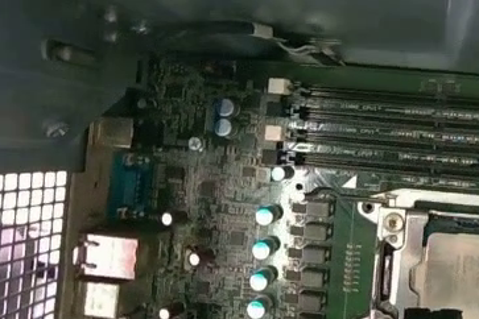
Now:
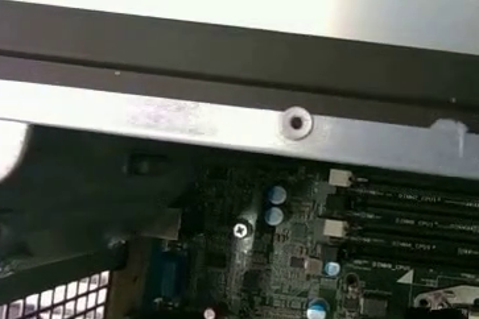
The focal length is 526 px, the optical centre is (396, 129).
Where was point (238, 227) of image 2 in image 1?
[192, 140]
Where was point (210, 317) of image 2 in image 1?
[168, 221]
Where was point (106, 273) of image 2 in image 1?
[63, 173]
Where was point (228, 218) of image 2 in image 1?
[184, 133]
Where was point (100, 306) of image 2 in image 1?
[60, 203]
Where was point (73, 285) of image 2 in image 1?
[26, 176]
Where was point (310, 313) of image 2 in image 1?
[258, 215]
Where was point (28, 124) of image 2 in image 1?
out of view
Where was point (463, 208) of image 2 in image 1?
[402, 115]
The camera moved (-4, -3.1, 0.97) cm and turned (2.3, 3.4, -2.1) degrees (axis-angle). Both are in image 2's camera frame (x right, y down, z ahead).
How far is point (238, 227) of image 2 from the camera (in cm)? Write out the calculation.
In image 1: (192, 140)
Lens distortion: small
With the camera's turn undone = (192, 140) rotated by (-2.3, -3.4, 2.1) degrees = (154, 153)
Shift in x = 154 - 238 = -84 px
Pixels from centre = 154 - 396 = -242 px
Depth = (focal length × move right - pixels from centre × move ahead) / shift = (526 × (-4) - (-242) × 0.97) / (-84) = (-2104 - (-234.74)) / (-84) = -1869.26 / (-84) = 22.3 cm
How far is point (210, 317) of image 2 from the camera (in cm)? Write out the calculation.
In image 1: (168, 221)
Lens distortion: small
With the camera's turn undone = (168, 221) rotated by (-2.3, -3.4, 2.1) degrees = (124, 237)
Shift in x = 124 - 210 = -86 px
Pixels from centre = 124 - 396 = -272 px
Depth = (focal length × move right - pixels from centre × move ahead) / shift = (526 × (-4) - (-272) × 0.97) / (-86) = (-2104 - (-263.84)) / (-86) = -1840.16 / (-86) = 21.4 cm
